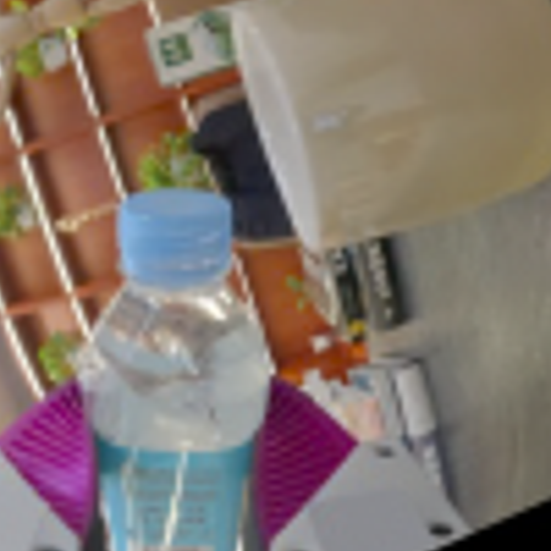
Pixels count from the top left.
- Not the pixel distance, the real one: how far is the spot at pixel (x=487, y=449) from the cream cylindrical container located at (x=410, y=79)?
- 244 millimeters
- Not the pixel distance, the real one: how far is the spot at pixel (x=382, y=101) from the spot at pixel (x=416, y=239)?
- 211 millimeters
- Not the pixel distance, the real one: how far is the spot at pixel (x=460, y=454) from the spot at pixel (x=30, y=173)?
- 2368 millimeters
- Not the pixel distance, the real one: how far is the spot at pixel (x=542, y=146) from the spot at pixel (x=493, y=267)?
- 99 millimeters
- Who is nearer to the camera, the cream cylindrical container located at (x=410, y=79) or the spot at pixel (x=416, y=239)?
- the cream cylindrical container located at (x=410, y=79)
